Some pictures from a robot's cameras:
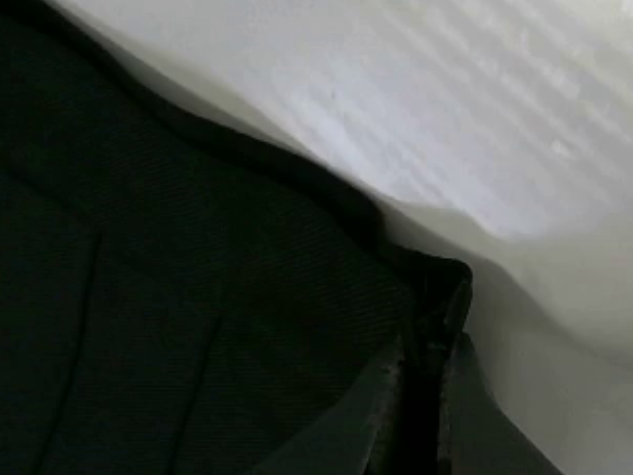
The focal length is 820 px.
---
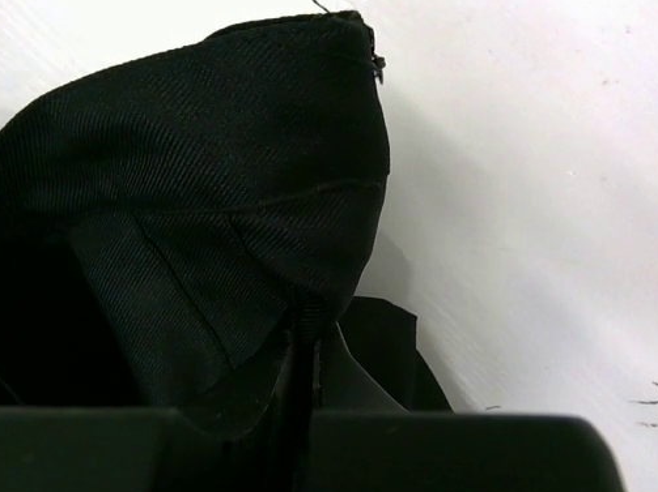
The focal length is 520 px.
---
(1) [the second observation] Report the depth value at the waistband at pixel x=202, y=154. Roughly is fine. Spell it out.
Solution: One hundred fourteen millimetres.
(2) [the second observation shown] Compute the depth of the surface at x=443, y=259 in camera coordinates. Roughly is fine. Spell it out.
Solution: Two hundred forty-seven millimetres.
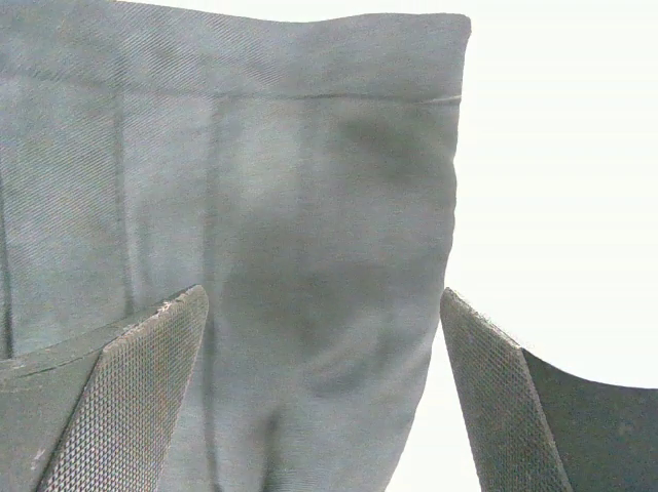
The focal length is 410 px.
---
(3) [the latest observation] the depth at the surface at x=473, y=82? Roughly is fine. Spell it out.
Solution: One hundred ninety-five millimetres.
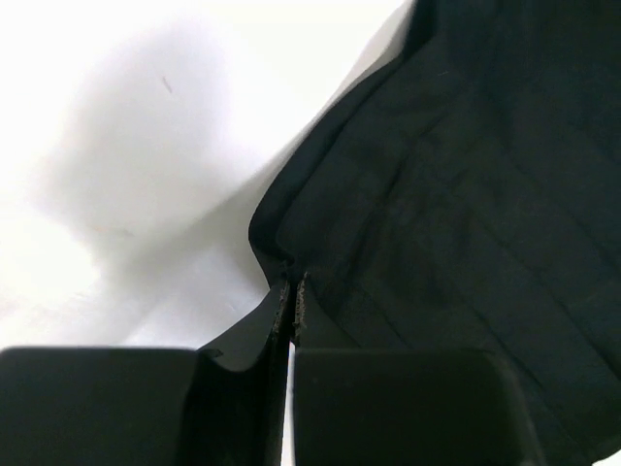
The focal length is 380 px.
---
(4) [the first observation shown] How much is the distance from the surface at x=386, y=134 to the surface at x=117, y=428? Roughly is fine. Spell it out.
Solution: One hundred nine millimetres.
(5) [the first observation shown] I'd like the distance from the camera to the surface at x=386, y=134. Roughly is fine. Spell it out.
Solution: One hundred fifty-four millimetres.
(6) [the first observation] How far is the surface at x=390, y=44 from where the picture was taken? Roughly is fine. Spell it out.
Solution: One hundred forty-nine millimetres.
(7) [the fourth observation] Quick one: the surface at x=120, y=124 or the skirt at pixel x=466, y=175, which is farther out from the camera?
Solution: The skirt at pixel x=466, y=175.
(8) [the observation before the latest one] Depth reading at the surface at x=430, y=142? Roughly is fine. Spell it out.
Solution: One hundred ninety-eight millimetres.
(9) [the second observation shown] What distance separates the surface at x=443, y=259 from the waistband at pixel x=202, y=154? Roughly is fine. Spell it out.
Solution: One hundred fifty-nine millimetres.
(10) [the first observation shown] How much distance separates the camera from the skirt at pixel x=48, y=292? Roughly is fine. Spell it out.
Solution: Two hundred twenty-two millimetres.
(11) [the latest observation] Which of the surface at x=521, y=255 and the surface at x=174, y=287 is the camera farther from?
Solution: The surface at x=521, y=255.
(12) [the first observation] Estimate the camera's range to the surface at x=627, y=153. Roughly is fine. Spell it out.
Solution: One hundred twenty-six millimetres.
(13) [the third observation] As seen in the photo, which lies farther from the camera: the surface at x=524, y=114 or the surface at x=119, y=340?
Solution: The surface at x=524, y=114.
